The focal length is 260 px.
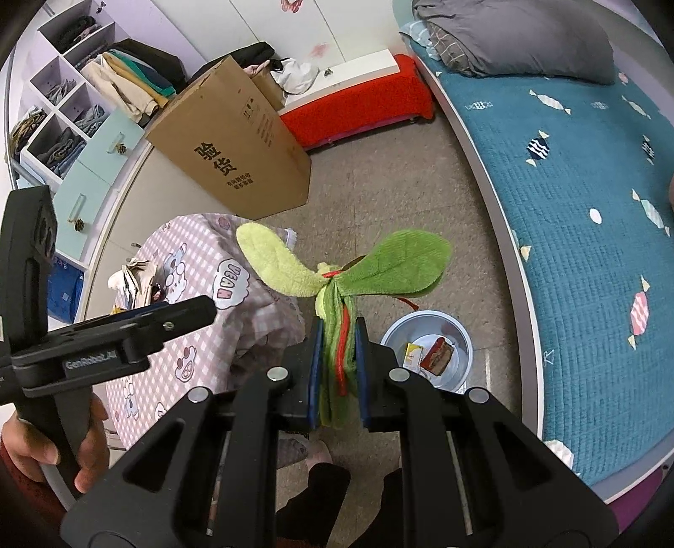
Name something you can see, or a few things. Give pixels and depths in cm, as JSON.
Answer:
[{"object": "pink checked tablecloth", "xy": [198, 269], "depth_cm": 38.2}, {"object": "green plush leaf toy", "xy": [337, 286], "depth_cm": 12.5}, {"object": "white trash bin", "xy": [459, 333], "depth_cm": 59.7}]

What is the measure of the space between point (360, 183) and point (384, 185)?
0.428 ft

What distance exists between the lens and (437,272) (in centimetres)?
14.0

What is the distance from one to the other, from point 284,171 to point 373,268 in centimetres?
117.1

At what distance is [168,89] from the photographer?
87.9cm

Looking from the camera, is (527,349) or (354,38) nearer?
(527,349)

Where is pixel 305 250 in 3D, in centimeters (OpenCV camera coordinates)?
(-16.4, -4.6, 122.8)

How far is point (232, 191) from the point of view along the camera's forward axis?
1.244 meters

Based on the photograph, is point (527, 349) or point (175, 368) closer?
point (175, 368)

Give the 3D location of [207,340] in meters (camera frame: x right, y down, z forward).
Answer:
(-0.181, 0.111, 0.310)

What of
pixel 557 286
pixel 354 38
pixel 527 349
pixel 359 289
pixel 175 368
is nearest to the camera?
pixel 359 289

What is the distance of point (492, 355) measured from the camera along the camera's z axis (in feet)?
2.362

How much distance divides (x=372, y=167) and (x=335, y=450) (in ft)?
4.284

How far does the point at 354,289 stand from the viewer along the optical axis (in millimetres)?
126

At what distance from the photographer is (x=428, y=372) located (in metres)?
0.740

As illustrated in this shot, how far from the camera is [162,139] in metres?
0.865

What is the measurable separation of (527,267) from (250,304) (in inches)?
20.53

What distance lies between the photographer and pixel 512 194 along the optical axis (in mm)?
497
